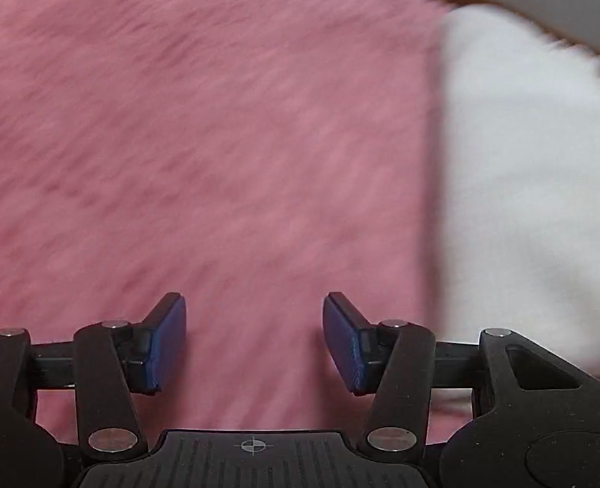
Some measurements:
### Along the viewing direction, how far away is the surface at (524,485)? A rough figure will do. Spell it out.
five centimetres

### How far away does the surface at (377,233) sit from the point where this was shot? A rough figure will do. Spell it out.
twenty-two centimetres

### Which has the larger distance to the camera, the surface at (109,480) or the surface at (290,231)?
the surface at (290,231)

